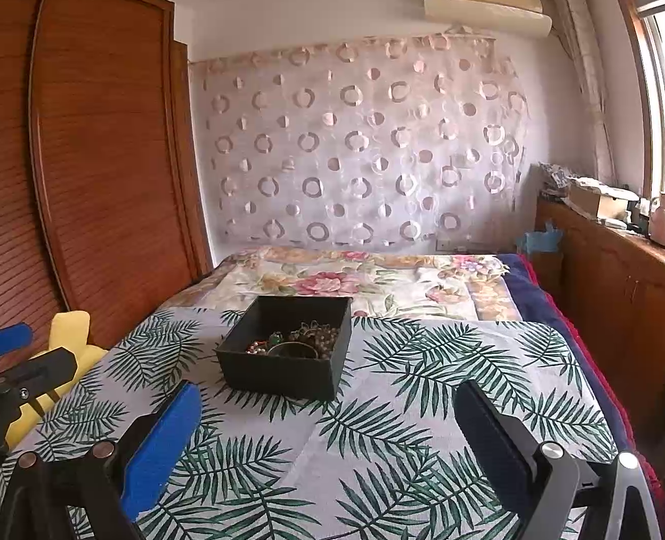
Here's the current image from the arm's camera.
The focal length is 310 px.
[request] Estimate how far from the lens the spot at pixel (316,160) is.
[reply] ~2.05 m
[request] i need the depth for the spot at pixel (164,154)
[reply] ~1.16 m
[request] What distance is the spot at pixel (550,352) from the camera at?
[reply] ~0.32 m
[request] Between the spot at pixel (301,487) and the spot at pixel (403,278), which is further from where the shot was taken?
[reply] The spot at pixel (403,278)
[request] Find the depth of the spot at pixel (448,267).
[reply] ~1.32 m
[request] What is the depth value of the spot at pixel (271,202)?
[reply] ~2.22 m
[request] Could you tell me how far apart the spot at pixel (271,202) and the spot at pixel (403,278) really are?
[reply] ~1.32 m
